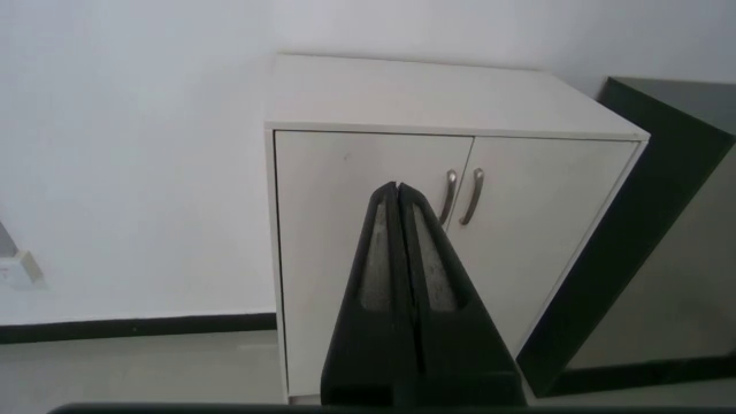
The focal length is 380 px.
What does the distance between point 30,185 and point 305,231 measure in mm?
575

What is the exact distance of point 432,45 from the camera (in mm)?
635

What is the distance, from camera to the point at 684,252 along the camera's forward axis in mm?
657

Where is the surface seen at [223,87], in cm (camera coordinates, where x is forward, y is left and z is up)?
(62.6, 23.7, 20.6)

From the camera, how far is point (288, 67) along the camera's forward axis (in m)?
0.547

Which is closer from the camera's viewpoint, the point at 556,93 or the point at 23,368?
the point at 556,93

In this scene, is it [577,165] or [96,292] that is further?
[96,292]

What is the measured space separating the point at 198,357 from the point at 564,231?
87.3cm

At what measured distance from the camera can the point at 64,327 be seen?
898 mm

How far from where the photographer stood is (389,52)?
2.066 feet

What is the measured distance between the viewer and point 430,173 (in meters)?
0.463

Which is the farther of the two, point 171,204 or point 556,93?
point 171,204

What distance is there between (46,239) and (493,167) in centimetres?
86.0

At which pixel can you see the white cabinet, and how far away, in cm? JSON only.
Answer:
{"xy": [344, 173], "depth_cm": 43.6}

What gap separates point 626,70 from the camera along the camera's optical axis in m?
0.718

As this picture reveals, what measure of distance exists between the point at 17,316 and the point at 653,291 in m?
1.373

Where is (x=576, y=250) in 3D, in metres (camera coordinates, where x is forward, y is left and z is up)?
(0.605, -0.340, -0.062)

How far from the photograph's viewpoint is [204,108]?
64.2 centimetres
